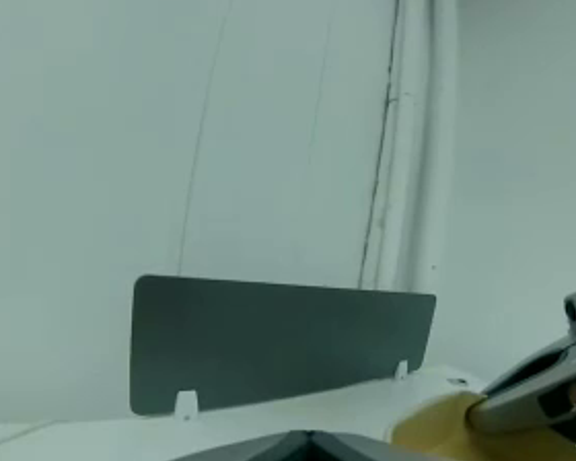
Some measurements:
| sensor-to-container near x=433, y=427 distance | 0.182 m. |
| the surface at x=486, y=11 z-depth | 0.999 m. |
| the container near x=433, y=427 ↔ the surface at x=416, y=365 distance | 0.754 m. |
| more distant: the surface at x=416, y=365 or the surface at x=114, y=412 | The surface at x=416, y=365. |
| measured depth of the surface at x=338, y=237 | 0.804 m. |
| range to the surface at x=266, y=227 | 0.685 m. |
